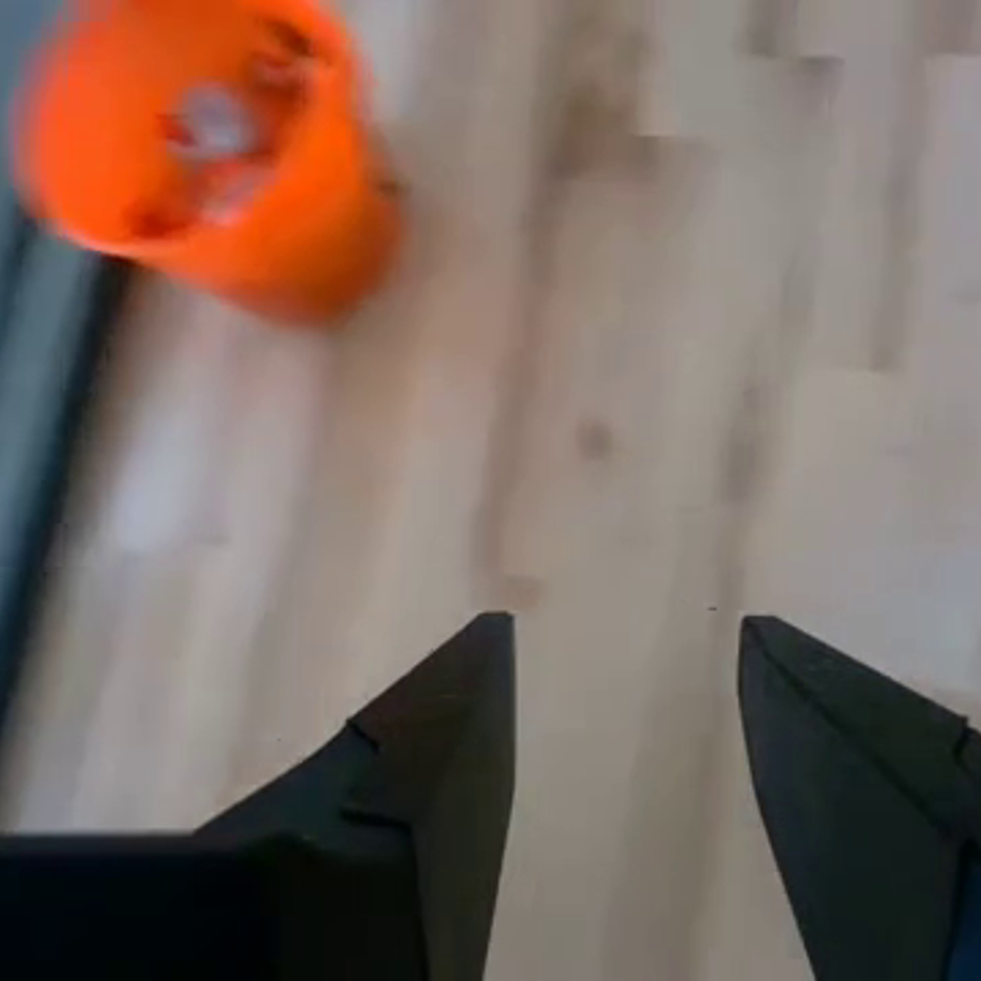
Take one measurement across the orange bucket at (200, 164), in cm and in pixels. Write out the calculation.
Actual size ≈ 15.6 cm
Edges: (17, 162), (382, 162)
Size in the image = 382 - 17 = 365 px
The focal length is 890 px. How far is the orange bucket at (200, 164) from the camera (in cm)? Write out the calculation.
Depth = focal length · actual size / size in the image = 890 · 15.6 / 365 = 38.0 cm
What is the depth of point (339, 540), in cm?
42.7
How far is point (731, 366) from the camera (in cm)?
39.6
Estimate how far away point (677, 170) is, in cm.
42.3
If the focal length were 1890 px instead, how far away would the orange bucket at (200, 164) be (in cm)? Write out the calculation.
Depth = focal length · actual size / size in the image = 1890 · 15.6 / 365 = 80.8 cm
